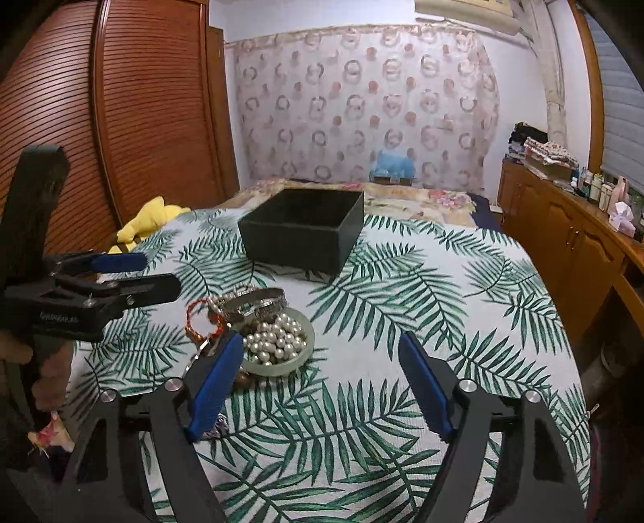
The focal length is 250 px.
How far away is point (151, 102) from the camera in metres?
0.73

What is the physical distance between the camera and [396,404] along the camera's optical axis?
0.506ft

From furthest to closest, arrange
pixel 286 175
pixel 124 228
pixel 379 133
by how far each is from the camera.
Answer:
pixel 286 175
pixel 379 133
pixel 124 228

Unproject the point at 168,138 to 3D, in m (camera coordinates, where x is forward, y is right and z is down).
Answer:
(0.904, -0.740, -0.645)

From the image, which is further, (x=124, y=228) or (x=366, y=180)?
(x=366, y=180)

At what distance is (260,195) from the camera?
1345 mm

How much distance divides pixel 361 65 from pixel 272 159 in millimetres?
1214

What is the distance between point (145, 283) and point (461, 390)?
16.7 centimetres

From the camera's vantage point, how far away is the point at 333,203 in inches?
14.16

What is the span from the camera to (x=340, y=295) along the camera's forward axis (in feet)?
0.83

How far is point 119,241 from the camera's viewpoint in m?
0.58

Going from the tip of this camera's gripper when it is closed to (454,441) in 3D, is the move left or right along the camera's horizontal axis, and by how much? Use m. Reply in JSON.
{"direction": "right", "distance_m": 0.035}

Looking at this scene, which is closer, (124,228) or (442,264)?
(442,264)

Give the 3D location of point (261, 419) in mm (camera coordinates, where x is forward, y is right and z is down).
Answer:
(153, -43, 106)

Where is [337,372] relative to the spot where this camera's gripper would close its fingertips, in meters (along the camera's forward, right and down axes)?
(0.053, 0.012, 0.042)

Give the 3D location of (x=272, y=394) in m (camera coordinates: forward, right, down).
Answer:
(0.169, -0.037, 0.093)

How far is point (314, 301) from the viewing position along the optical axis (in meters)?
0.25

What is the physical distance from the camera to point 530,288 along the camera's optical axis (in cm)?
22.5

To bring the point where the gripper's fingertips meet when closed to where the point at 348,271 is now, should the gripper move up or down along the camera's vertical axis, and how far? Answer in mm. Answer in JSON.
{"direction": "up", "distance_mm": 36}

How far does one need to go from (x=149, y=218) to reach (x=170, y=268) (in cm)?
48.4

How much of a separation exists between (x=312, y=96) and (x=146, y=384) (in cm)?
224.6

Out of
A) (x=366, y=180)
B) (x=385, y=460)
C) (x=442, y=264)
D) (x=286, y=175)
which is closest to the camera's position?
(x=385, y=460)

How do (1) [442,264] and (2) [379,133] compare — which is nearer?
(1) [442,264]

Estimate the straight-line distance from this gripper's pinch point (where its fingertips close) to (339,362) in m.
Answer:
0.07

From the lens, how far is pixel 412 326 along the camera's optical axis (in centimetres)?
21.2

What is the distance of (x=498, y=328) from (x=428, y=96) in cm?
207.5

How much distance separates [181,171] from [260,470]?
1322mm
